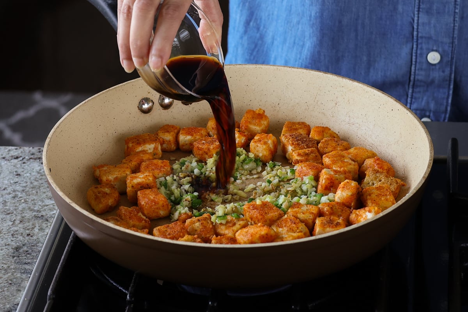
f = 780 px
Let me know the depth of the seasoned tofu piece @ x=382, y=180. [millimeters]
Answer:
Maybe 564 millimeters.
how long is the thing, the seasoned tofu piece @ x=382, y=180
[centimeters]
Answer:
Probably 3.0 centimeters.
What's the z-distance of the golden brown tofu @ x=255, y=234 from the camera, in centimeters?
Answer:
It's roughly 50.4 centimeters from the lens.
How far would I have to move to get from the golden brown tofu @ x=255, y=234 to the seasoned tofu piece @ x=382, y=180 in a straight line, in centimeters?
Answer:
11.6 centimeters
